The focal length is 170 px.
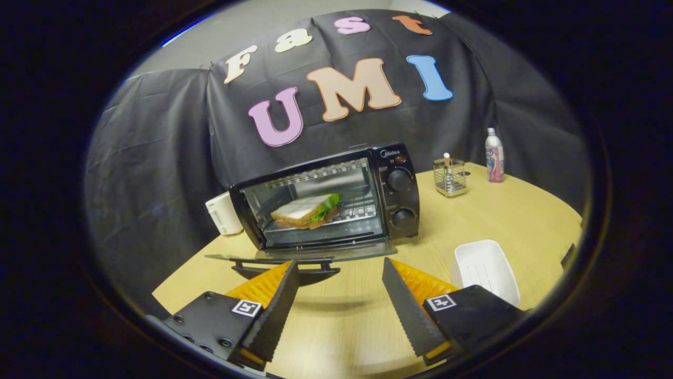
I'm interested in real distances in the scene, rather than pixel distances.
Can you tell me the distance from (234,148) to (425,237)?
101.1 cm

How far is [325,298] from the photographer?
0.707 feet

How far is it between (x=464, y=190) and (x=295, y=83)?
0.871m

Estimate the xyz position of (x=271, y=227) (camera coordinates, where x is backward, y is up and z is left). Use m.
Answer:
(-0.368, -0.082, 0.161)

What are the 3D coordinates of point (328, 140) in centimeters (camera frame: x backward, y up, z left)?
(-74.4, 29.0, 5.7)

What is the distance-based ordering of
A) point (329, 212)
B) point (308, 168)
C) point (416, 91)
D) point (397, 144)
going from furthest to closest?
1. point (416, 91)
2. point (329, 212)
3. point (308, 168)
4. point (397, 144)

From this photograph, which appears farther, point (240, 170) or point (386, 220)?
point (240, 170)

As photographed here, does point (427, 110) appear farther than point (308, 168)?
Yes

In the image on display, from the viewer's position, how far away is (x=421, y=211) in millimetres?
412

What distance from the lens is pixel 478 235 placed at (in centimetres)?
24.5

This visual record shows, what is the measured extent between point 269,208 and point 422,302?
1.281 feet

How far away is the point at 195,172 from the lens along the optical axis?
68.4 cm

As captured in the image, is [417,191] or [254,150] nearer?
[417,191]

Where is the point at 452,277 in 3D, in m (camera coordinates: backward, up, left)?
(-0.180, -0.131, -0.158)

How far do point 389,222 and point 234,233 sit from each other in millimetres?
607

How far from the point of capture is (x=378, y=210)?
29.2cm

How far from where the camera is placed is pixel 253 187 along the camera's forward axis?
313 mm

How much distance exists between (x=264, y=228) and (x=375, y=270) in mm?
256

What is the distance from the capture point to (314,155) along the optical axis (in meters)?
0.786

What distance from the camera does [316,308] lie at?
19.6 cm

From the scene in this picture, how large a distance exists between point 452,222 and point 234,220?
70.3 centimetres

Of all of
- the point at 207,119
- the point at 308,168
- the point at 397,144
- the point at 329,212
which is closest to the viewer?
the point at 397,144

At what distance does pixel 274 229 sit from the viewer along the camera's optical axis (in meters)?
0.368
